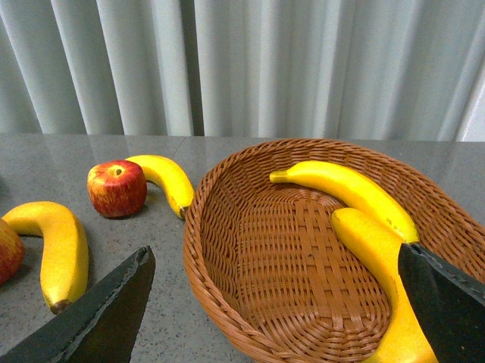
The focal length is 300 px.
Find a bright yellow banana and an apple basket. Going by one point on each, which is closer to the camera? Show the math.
Bright yellow banana: pixel (344, 183), depth ≈ 37.2 cm
Apple basket: pixel (290, 296), depth ≈ 26.6 cm
Depths: 26.6 < 37.2
Closer to the camera: apple basket
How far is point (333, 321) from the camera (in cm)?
24.5
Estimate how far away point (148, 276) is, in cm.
9.3
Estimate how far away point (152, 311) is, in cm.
26.4
